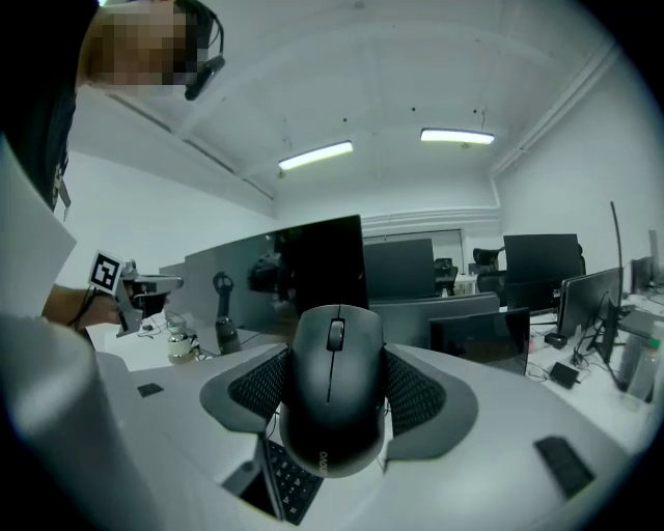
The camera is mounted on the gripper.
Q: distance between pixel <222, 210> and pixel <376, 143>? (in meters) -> 2.933
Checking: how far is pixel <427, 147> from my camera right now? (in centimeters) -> 233.8
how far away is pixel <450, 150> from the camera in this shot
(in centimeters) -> 227.1
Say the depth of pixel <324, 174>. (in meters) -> 3.346
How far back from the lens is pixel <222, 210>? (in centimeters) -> 237.6
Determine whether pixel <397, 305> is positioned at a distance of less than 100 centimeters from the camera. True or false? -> True
